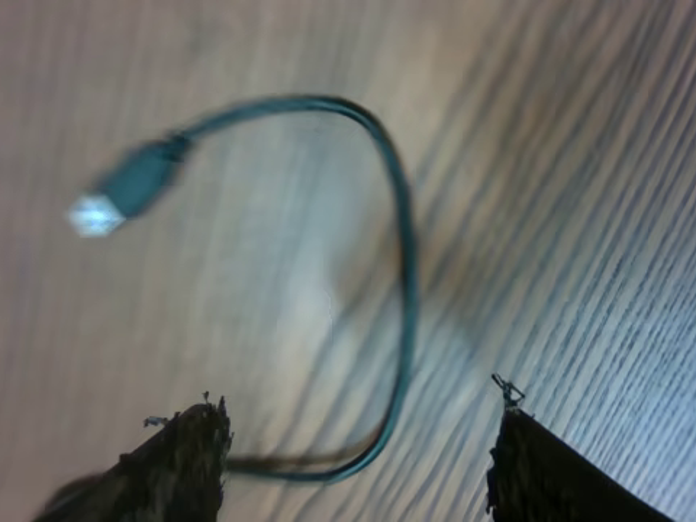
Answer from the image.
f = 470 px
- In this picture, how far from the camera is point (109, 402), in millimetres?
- Approx. 191mm.
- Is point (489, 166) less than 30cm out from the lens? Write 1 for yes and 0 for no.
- 1
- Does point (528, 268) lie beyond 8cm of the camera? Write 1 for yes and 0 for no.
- 1
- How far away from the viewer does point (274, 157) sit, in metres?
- Approx. 0.16m.
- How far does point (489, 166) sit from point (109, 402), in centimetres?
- Approx. 17cm.
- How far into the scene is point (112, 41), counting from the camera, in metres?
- Approx. 0.16m.
